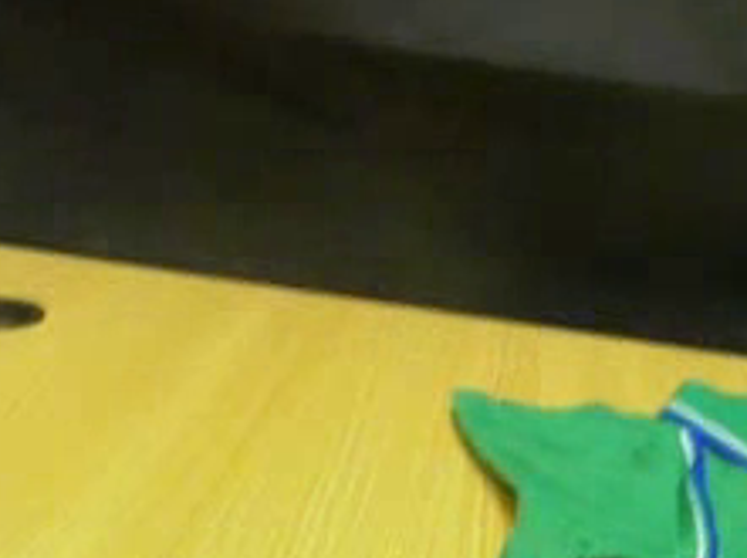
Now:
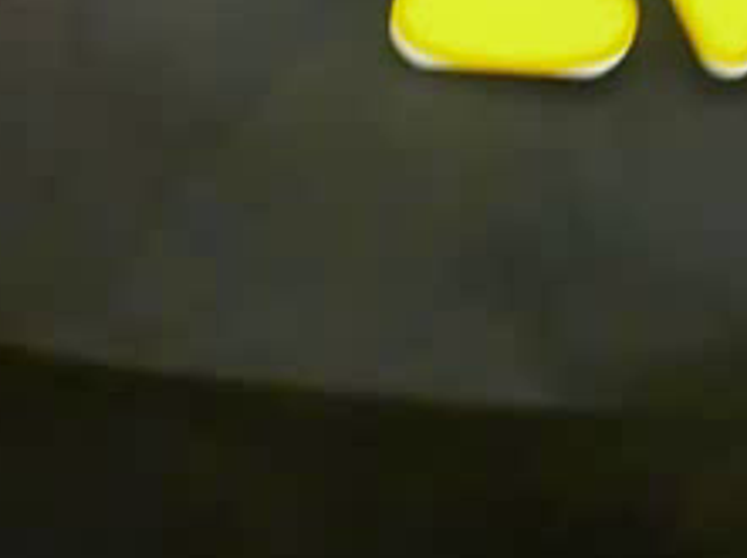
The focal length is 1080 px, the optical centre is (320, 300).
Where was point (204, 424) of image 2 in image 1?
[490, 97]
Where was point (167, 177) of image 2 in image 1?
out of view
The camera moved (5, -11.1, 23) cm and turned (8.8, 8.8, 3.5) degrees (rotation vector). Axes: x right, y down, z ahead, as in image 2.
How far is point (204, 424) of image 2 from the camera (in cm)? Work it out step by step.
Match in image 1: (490, 97)
Lens distortion: too large to triangulate
Depth ≈ 48.9 cm
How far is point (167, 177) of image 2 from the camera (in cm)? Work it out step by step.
Match in image 1: out of view, so can't triangulate
Depth ≈ 47.7 cm
